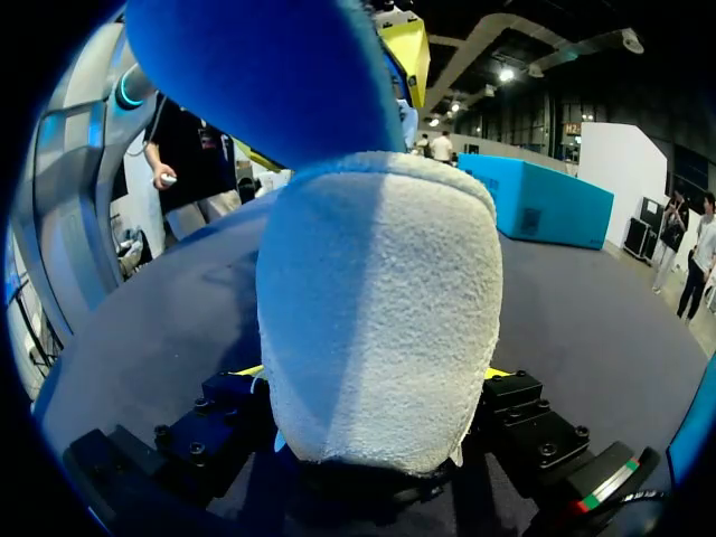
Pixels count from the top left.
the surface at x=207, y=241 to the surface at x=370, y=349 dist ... 0.436 m
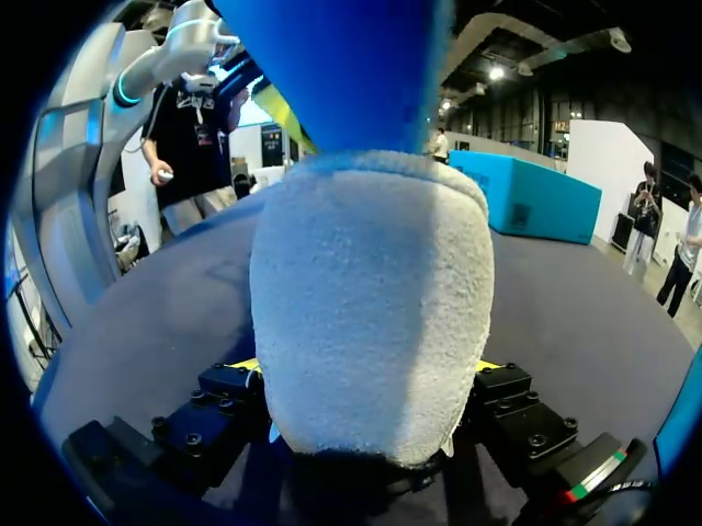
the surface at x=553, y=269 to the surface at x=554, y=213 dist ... 0.164 m
